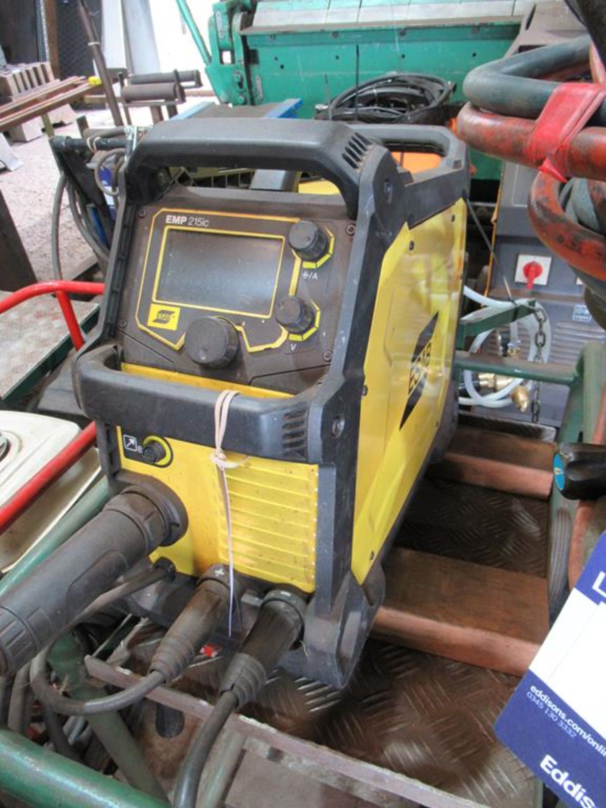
What distance is there between the coiled black cable at (394, 100) and the white hose at (480, 339)? Answer: Approximately 0.51 meters.
